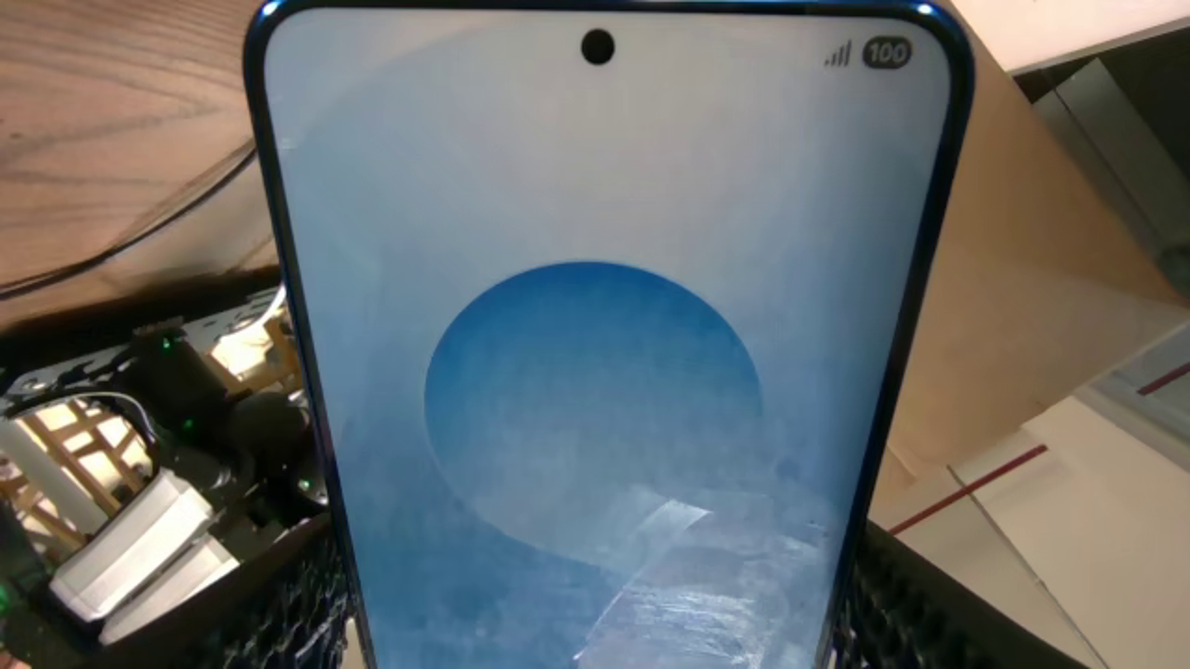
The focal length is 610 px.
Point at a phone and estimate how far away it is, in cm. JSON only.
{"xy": [608, 192], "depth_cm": 6.8}
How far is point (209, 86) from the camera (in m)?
0.311
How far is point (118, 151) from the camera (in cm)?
30.2
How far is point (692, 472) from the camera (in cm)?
8.1
